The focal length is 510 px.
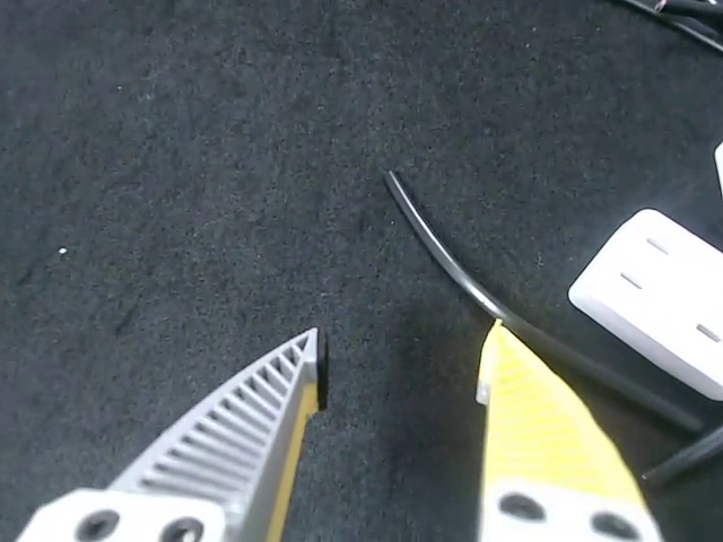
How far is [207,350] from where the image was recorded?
16.4cm

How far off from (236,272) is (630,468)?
0.423 feet

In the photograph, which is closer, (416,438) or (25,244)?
(416,438)

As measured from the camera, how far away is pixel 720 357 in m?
0.129

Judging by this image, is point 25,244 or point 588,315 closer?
point 588,315

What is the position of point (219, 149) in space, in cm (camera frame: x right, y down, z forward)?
(-4.5, -4.0, 17.8)

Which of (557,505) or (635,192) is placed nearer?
(557,505)

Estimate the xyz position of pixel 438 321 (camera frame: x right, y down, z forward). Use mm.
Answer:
(27, 17, 157)

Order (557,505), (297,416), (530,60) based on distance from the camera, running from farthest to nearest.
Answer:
1. (530,60)
2. (297,416)
3. (557,505)

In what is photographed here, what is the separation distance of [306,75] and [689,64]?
125 mm

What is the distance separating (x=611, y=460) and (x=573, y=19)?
14.6 centimetres

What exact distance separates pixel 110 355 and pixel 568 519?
143mm

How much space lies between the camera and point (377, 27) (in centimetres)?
18.1

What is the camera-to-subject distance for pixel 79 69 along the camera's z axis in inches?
7.55

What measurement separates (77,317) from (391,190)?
0.112m

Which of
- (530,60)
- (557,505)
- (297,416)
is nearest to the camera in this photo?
(557,505)

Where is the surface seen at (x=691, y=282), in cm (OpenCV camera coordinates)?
(8.9, 0.4, 13.3)

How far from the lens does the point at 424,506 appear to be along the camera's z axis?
14.6 cm

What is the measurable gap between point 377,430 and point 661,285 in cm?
8.7

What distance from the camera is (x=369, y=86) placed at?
17.6cm

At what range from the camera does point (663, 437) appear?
0.143 m

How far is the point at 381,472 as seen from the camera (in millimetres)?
150

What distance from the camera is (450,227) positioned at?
16.3 cm
